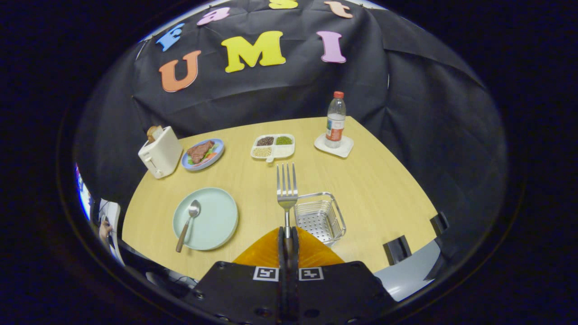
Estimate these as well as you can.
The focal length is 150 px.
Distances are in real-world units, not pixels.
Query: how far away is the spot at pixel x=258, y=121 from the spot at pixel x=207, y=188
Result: about 26 in
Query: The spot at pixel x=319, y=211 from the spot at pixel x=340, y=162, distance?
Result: about 9 in
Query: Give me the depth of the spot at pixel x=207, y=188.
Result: about 14 in
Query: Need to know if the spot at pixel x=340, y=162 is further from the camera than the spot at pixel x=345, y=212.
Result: yes
